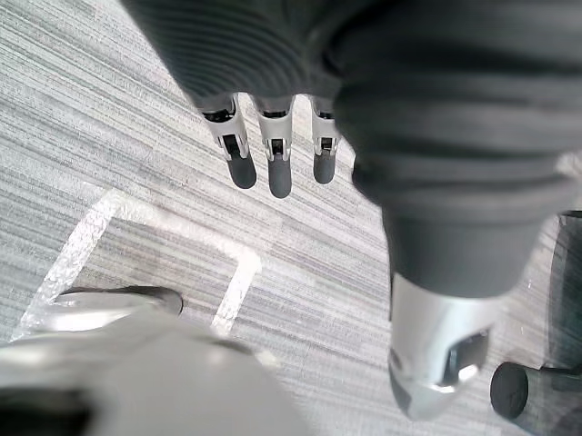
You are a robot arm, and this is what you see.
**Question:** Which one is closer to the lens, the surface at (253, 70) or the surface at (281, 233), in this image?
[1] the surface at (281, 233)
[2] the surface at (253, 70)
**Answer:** [2] the surface at (253, 70)

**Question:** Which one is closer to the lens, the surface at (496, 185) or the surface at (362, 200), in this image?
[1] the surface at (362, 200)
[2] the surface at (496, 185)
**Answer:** [2] the surface at (496, 185)

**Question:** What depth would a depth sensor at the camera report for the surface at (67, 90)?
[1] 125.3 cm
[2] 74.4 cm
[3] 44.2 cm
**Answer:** [3] 44.2 cm

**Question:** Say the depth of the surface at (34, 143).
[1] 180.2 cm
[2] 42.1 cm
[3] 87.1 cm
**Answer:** [2] 42.1 cm

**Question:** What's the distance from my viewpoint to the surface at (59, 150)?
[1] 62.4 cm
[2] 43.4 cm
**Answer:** [2] 43.4 cm

